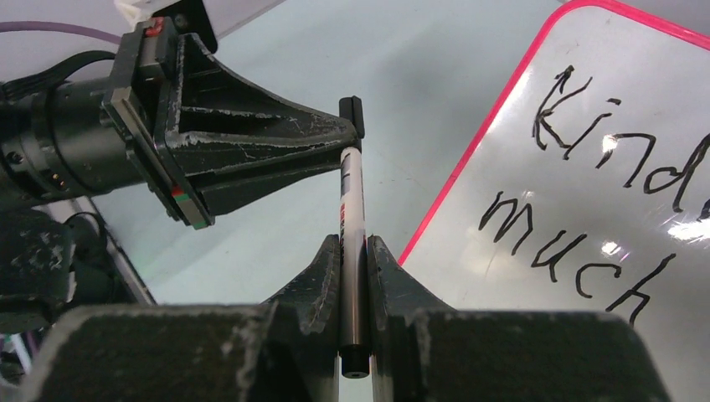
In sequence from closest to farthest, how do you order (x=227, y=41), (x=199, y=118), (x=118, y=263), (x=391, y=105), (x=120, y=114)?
(x=120, y=114) < (x=199, y=118) < (x=118, y=263) < (x=391, y=105) < (x=227, y=41)

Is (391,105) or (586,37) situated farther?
(391,105)

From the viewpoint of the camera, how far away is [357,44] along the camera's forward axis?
539 mm

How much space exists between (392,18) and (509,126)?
1.260 ft

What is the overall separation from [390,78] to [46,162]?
42.3 centimetres

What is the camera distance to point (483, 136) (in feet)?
0.885

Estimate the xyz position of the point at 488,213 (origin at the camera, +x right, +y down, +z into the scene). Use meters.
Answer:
(0.102, 0.009, 0.282)

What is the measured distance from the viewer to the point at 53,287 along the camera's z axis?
282 mm

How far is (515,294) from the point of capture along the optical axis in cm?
28.8

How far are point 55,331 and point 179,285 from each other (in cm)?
40.6

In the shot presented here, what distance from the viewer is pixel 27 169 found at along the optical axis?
16.5 centimetres

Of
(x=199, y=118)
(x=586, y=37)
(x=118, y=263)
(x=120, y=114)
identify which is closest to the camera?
(x=120, y=114)

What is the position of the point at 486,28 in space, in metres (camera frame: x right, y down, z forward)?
(0.196, -0.265, 0.544)

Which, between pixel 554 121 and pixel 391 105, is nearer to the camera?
pixel 554 121

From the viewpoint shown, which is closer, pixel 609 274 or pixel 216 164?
pixel 216 164

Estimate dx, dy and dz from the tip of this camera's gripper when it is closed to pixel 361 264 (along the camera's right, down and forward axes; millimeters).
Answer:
(1, 4, -29)

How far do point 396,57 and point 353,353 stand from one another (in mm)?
500

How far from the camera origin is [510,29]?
0.540 meters

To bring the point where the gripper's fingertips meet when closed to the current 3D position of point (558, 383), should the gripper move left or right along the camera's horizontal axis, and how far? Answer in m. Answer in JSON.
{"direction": "right", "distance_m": 0.017}

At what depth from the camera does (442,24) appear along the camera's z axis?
550mm

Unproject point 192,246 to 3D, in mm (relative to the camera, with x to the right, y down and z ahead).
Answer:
(-191, 51, 414)

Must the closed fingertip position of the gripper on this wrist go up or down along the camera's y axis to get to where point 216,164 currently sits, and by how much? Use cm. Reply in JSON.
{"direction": "up", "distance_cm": 3.4}

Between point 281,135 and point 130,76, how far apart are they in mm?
68

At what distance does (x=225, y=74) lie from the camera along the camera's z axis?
189mm

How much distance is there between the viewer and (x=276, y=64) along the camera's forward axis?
0.528m

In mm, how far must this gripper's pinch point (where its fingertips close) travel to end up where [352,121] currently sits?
68

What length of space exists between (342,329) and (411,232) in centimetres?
31.6
